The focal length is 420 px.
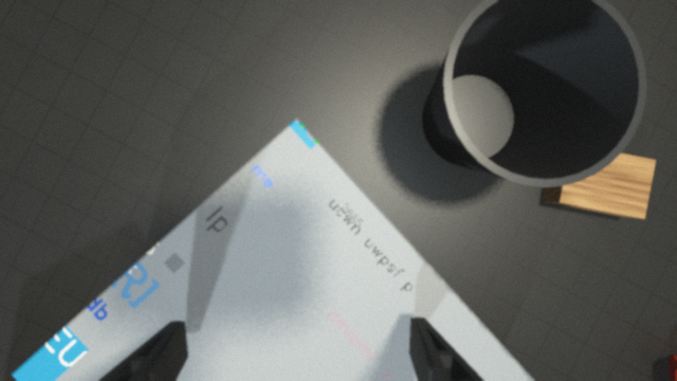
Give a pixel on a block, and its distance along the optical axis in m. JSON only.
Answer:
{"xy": [610, 188], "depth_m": 0.222}

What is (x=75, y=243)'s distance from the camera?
230 millimetres

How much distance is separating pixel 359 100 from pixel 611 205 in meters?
0.146

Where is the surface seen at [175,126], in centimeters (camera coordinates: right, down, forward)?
(-9.0, -3.5, 23.1)

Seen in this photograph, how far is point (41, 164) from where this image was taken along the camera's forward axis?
0.750 ft

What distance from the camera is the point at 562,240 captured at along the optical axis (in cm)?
24.0

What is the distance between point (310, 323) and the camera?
0.145 m

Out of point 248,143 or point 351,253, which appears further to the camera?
point 248,143

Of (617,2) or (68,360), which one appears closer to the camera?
(68,360)

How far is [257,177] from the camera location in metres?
0.144

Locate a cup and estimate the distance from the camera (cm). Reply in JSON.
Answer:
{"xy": [537, 91], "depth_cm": 21.1}

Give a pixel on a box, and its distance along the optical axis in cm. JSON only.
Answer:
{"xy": [277, 287], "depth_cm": 14.4}

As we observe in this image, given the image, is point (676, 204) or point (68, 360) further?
point (676, 204)

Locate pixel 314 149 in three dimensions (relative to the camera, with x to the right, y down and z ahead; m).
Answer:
(-0.008, -0.014, 0.145)

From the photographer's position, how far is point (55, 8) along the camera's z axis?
8.99 inches

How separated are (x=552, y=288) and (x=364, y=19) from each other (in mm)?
186

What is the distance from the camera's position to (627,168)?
0.731 ft

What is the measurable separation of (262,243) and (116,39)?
16.3 centimetres

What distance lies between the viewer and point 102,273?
23.0 cm
